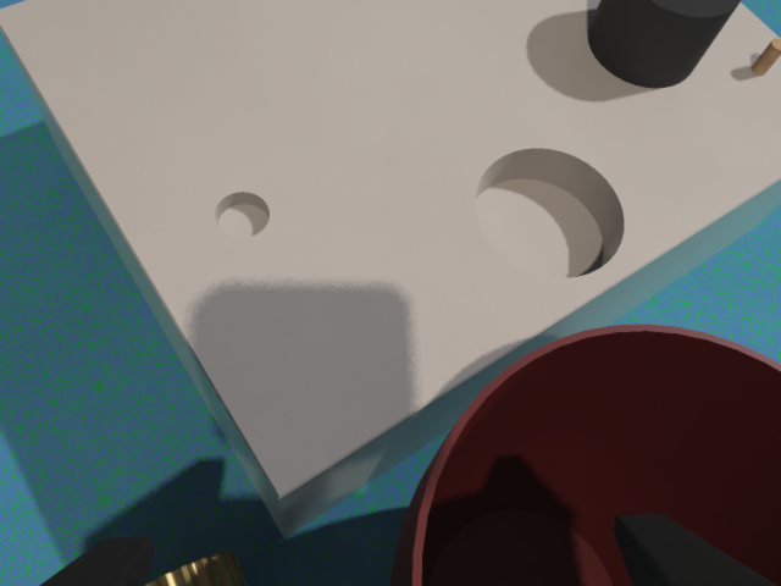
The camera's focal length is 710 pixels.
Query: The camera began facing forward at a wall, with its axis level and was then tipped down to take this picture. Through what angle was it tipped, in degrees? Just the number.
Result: 63
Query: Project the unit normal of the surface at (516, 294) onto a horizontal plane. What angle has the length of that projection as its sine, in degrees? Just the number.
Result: 0
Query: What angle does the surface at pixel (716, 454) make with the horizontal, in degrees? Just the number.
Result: 86
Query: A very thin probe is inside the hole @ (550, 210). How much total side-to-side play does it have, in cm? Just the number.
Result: 4
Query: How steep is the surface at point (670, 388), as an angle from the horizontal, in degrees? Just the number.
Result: 89
